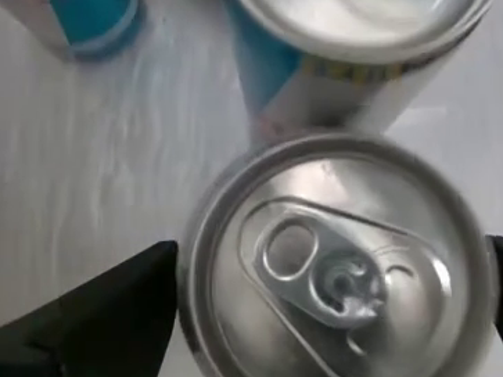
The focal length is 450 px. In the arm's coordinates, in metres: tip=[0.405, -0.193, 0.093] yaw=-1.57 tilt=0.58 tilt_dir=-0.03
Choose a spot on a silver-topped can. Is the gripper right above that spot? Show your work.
Silver-topped can: at (338, 276)
Going straight down, the gripper lands at: (327, 265)
Offset right in the image ≈ -0.001 m
Offset up in the image ≈ -0.003 m
Image right, in the arm's axes = (cos(yaw), sin(yaw)) = (cos(-1.57), sin(-1.57)) = (0.001, -1.000)
Image up, in the arm's axes = (-sin(yaw), cos(yaw)) = (1.000, 0.001)
Move = offset right × image right + offset up × image up = -0.001 × (0.001, -1.000) + (-0.003) × (1.000, 0.001) = (-0.003, 0.001) m
Goal = tip + move = (0.405, -0.193) + (-0.003, 0.001) = (0.402, -0.192) m
Length of the move = √((-0.003)² + 0.001²) = 0.003 m
Lined up (within 0.02 m)? 0.003 < 0.02, so yes
